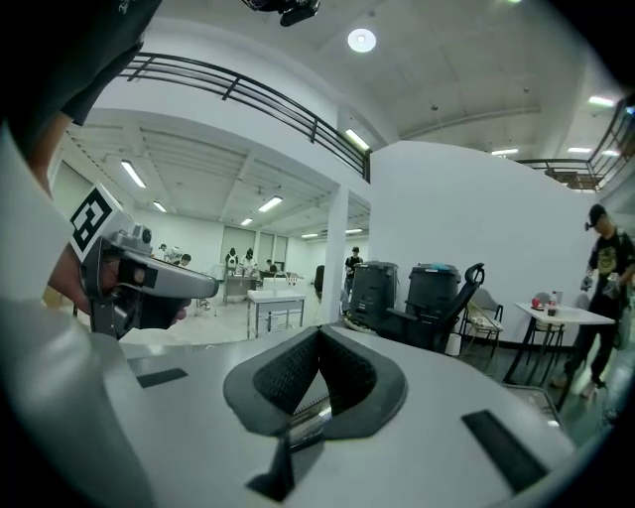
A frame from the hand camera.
The nearer to the camera, of pixel (213,312) and pixel (235,290), is pixel (213,312).
Comparing how far pixel (354,197) and pixel (415,280) are from the camera, the nearer is pixel (415,280).
Of the two, pixel (388,300) and pixel (328,273), the one nearest the camera is pixel (388,300).
The camera's distance to pixel (419,287) comes out to 1.52m.
The distance of pixel (419,287) from pixel (328,273) is about 1.31m.
From pixel (354,197) to pixel (415,280) it is 1.90m.
